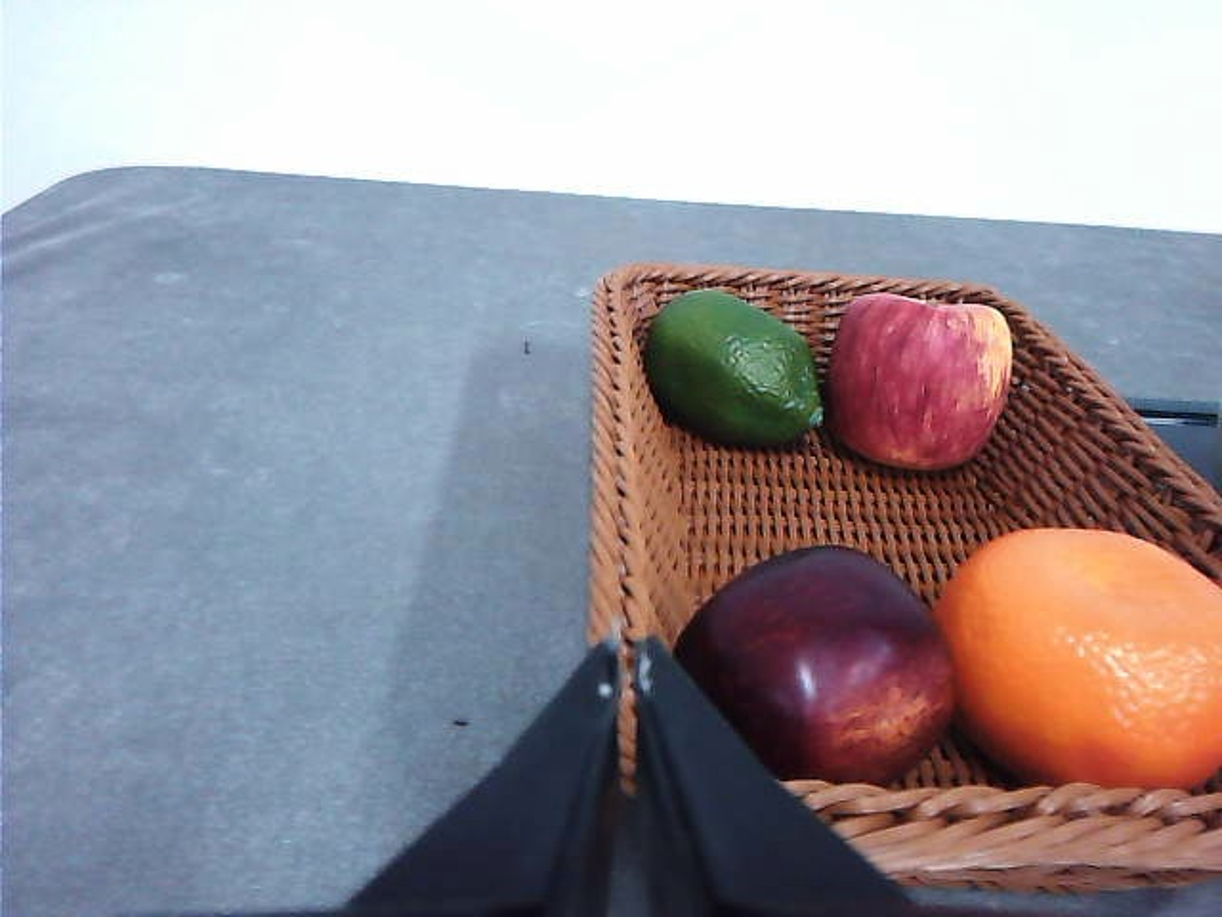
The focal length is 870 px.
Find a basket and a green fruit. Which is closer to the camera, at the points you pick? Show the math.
Basket: pixel (930, 820), depth ≈ 16.5 cm
Green fruit: pixel (728, 367), depth ≈ 34.6 cm
Depths: 16.5 < 34.6
Answer: basket
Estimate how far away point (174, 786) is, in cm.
23.2
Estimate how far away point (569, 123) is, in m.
0.675
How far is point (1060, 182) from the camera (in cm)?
71.9
